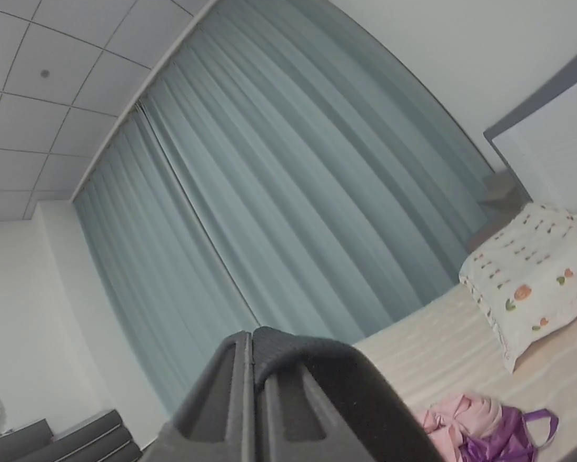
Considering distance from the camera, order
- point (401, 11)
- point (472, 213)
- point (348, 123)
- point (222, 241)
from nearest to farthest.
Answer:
point (401, 11) → point (472, 213) → point (348, 123) → point (222, 241)

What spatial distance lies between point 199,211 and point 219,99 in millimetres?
856

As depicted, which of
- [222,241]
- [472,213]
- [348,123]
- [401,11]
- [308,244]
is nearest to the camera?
[401,11]

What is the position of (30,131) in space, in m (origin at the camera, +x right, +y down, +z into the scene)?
(-2.195, -0.794, 1.593)

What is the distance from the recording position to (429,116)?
136.6cm

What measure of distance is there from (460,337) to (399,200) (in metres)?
0.86

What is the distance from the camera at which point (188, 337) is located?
2.17 metres

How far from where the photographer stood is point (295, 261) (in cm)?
174.3

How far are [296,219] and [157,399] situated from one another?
94.26 inches

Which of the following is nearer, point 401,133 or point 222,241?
point 401,133

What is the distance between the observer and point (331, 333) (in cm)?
167.9

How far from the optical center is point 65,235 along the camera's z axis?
2460 millimetres

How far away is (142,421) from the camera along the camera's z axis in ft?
7.14

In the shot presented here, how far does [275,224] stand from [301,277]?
0.38 meters

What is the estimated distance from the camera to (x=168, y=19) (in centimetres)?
162.2

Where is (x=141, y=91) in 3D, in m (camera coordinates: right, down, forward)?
(-1.320, -1.255, 2.051)

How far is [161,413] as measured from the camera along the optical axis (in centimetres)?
235.8

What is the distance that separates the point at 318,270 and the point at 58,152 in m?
2.61

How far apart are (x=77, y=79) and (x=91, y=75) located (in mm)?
122

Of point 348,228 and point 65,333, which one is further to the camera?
point 65,333

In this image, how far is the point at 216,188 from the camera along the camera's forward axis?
1.90 m

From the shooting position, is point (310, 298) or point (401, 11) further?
point (310, 298)

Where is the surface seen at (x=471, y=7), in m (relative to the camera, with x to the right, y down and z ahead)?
(0.527, -0.574, 0.526)
